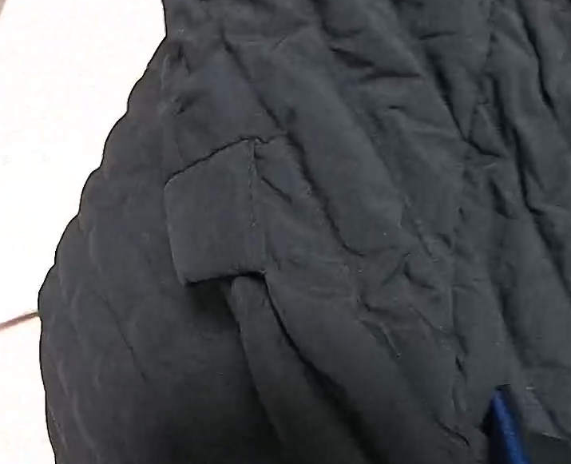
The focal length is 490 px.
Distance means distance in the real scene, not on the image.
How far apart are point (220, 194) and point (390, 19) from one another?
0.05 m

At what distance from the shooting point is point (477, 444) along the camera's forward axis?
0.09 metres

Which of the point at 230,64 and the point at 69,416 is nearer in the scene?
the point at 230,64

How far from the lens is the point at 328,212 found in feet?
0.31

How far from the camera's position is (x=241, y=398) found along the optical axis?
0.12 meters

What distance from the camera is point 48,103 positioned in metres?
0.27

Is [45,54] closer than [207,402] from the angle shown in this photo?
No

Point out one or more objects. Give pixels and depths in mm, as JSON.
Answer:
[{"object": "dark navy quilted jacket", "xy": [430, 132], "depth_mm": 99}]

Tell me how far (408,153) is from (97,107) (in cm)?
23.1

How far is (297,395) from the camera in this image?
0.294ft

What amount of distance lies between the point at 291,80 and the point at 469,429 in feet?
0.26

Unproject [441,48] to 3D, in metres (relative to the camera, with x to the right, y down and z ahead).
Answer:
(0.033, -0.043, 0.102)

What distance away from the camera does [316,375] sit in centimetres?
8.9

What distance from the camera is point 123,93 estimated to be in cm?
27.4

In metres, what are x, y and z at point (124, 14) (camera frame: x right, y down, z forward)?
(-0.111, -0.138, 0.284)

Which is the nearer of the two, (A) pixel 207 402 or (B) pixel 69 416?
(A) pixel 207 402

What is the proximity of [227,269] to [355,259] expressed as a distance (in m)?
0.03

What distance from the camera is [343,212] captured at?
9.4cm
